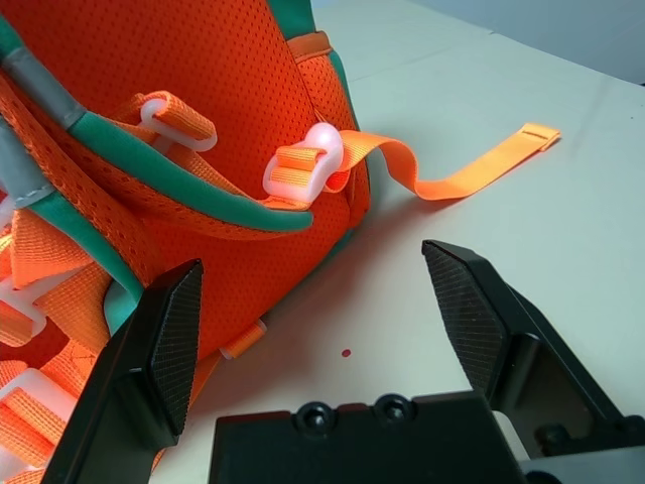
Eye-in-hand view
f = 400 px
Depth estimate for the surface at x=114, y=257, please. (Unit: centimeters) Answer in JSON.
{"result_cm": 10.7}
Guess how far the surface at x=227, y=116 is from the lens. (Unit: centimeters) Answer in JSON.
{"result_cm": 17.3}
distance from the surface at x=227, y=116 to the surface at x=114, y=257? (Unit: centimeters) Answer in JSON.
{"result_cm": 9.0}
